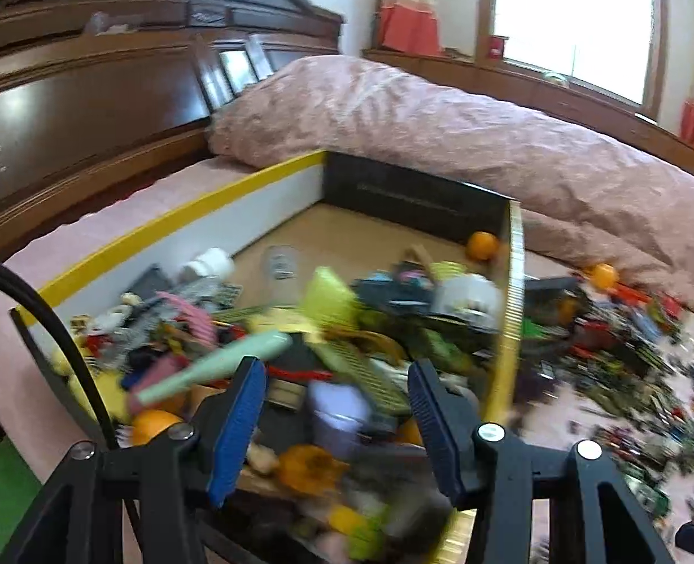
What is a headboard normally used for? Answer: Forming the upright head end of a bed
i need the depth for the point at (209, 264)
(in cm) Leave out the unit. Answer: 34.3
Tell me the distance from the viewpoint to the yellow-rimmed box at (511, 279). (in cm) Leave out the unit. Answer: 27.2
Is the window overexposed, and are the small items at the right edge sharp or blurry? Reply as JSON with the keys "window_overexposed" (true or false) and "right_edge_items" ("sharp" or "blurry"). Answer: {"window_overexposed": true, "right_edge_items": "blurry"}
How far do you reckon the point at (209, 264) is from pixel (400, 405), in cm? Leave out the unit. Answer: 25.7
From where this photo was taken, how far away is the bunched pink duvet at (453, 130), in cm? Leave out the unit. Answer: 59.1
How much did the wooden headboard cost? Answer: Can't tell from the photo
